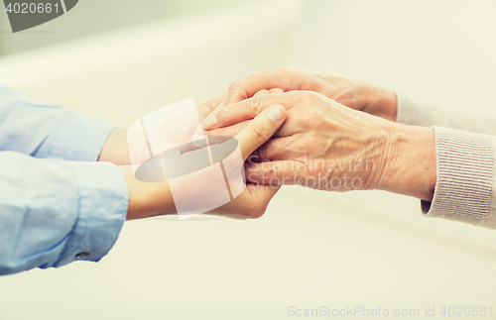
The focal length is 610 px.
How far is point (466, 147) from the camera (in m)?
0.65
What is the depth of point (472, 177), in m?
0.64
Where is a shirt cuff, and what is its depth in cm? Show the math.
Position in the image: (96, 212)
Opposite edges: (84, 260), (108, 162)
Span in the image = √((108 − 84)² + (260 − 162)²) = 101 px
Actual span ≈ 9.0 cm
Depth = focal length × actual span / span in the image = 610 × 9.0 / 101 = 54.4 cm
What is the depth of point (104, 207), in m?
0.55
